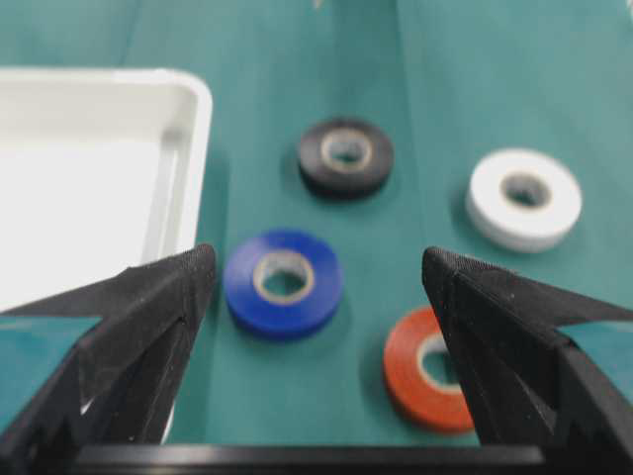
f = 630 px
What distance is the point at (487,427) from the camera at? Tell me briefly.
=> 12.9 cm.
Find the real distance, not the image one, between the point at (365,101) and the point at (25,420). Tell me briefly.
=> About 46.4 cm.
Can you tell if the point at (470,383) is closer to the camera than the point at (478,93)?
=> Yes.
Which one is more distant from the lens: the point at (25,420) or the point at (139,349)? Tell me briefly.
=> The point at (139,349) is farther.
